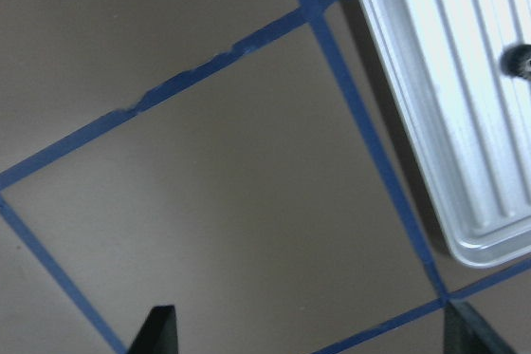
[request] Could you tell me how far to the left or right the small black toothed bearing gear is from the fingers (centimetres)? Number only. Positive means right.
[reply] +13.9
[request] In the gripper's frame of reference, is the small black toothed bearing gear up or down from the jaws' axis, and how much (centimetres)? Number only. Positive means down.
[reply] -10.1
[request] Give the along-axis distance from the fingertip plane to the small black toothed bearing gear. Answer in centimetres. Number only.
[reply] 11.6
